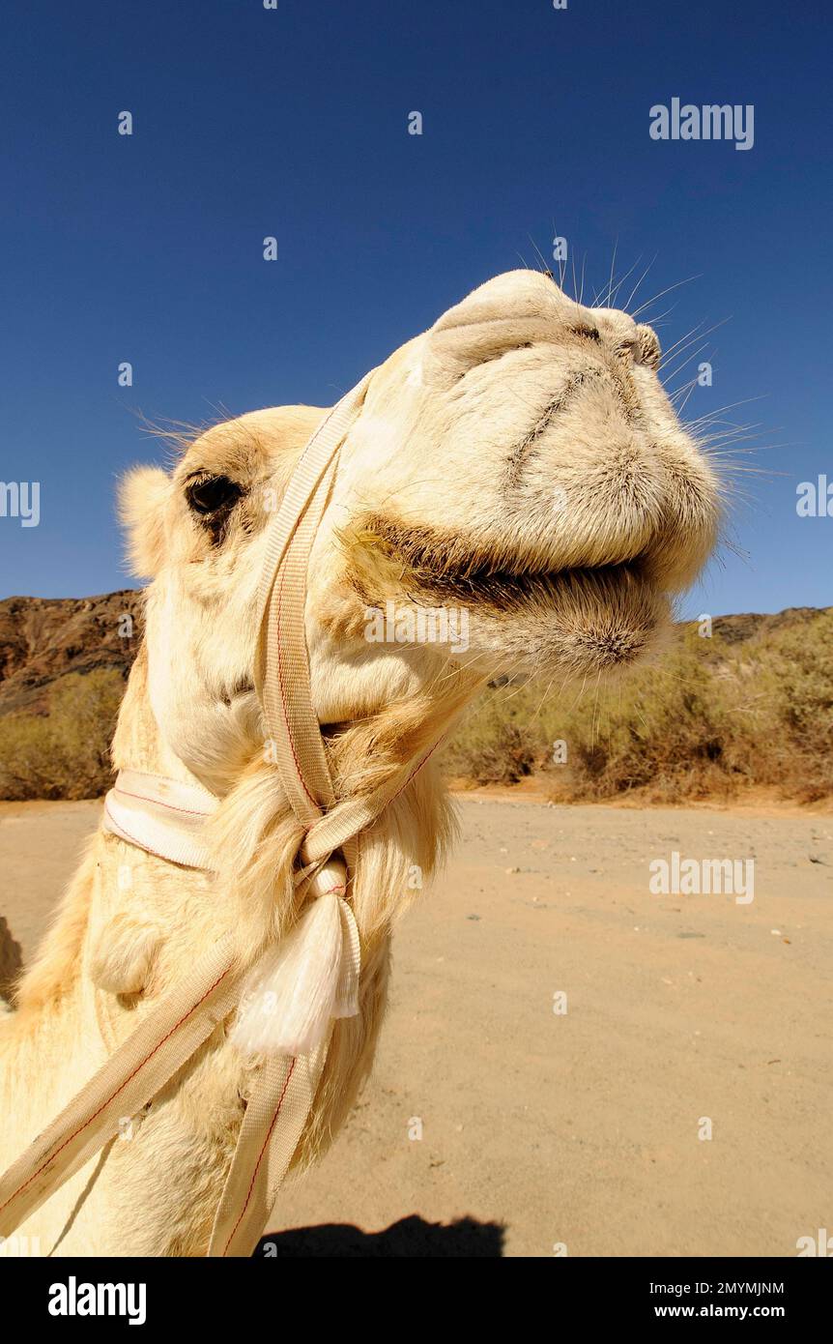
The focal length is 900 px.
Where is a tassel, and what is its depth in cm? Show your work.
Pixel: (301, 984)
Endpoints: (257, 1054), (350, 909)
Size in the image = sqrt((350 - 257)^2 + (1054 - 909)^2) = 172 px
Actual size: about 12.0 cm
Depth = focal length * actual size / size in the image = 900 * 12.0 / 172 = 62.8 cm
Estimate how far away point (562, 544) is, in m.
0.57
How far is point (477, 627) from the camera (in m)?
0.60
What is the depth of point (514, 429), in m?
0.57
